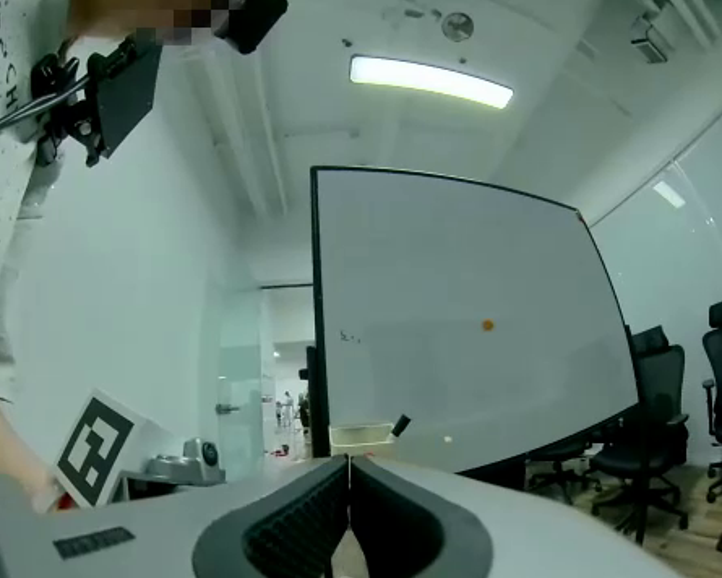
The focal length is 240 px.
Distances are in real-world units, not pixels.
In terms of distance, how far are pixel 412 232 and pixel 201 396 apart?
180.5 cm

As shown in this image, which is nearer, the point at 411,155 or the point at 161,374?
the point at 161,374

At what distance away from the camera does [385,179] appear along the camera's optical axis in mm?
790

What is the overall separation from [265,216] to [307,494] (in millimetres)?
3265

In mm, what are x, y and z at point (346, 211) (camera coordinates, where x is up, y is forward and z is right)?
(224, 704, -41)

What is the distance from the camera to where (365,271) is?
0.627 m

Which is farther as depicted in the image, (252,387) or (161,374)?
(252,387)

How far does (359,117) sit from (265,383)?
2969 millimetres

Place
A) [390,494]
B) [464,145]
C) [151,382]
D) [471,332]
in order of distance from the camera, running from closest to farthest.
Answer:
[390,494], [471,332], [151,382], [464,145]

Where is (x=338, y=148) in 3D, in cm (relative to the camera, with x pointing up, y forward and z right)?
(158.4, 261.9, -24.0)

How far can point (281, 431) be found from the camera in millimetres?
2408

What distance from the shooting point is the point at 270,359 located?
253.4cm

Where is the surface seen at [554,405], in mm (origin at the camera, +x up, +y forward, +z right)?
(-310, 550, 563)

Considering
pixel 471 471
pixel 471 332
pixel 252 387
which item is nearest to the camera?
pixel 471 471

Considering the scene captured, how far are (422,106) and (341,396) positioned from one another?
2823 millimetres

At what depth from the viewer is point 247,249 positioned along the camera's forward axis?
9.066 feet

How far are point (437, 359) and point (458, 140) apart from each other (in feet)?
9.757

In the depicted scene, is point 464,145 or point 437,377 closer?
point 437,377

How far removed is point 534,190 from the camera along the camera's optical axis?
256.8 cm

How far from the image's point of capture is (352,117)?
2.322 meters

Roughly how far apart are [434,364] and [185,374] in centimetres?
170.6

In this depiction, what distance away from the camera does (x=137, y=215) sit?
1164mm

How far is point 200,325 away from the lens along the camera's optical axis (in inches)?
67.04
